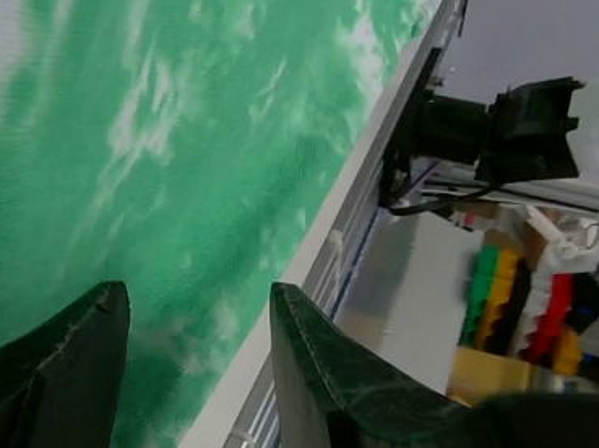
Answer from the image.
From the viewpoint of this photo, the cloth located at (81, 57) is 10.6 centimetres away.
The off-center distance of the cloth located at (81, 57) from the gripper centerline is 1.7 centimetres to the left.
